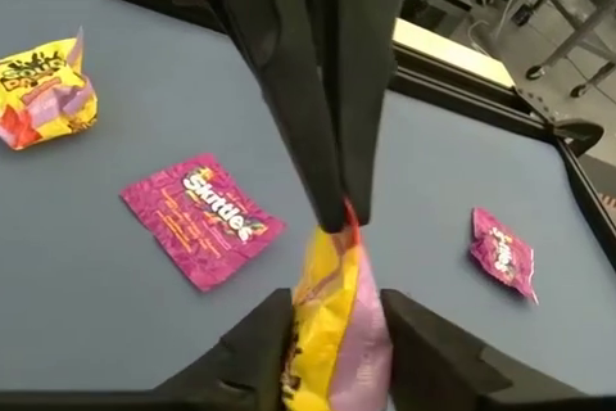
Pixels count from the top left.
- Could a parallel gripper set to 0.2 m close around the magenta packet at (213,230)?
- Yes.
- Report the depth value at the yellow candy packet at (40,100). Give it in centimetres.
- ~24.1 cm.
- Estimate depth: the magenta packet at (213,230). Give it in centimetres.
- ~26.1 cm.
